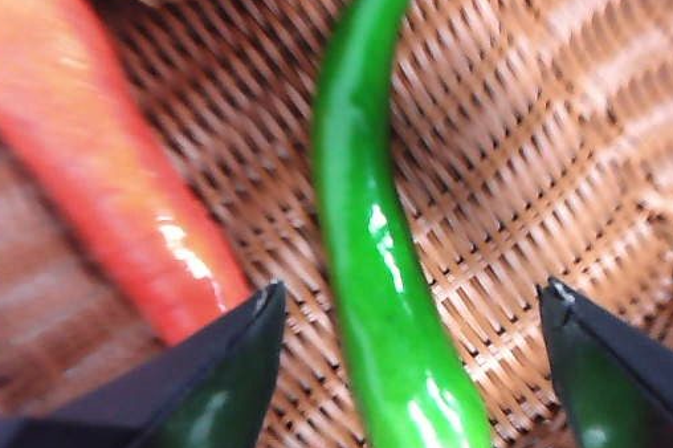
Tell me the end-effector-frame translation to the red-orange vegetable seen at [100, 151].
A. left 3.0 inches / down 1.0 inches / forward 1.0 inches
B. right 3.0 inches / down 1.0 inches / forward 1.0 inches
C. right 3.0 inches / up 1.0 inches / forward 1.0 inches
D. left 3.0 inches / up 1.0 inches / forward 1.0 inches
D
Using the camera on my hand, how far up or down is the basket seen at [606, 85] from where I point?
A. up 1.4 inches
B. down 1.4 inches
A
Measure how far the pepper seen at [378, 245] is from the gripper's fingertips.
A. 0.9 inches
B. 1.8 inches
A
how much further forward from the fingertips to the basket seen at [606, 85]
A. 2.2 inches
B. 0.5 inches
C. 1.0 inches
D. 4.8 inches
A
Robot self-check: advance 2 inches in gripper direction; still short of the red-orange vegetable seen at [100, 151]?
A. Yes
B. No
B
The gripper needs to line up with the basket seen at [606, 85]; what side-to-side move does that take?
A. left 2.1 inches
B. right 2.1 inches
B
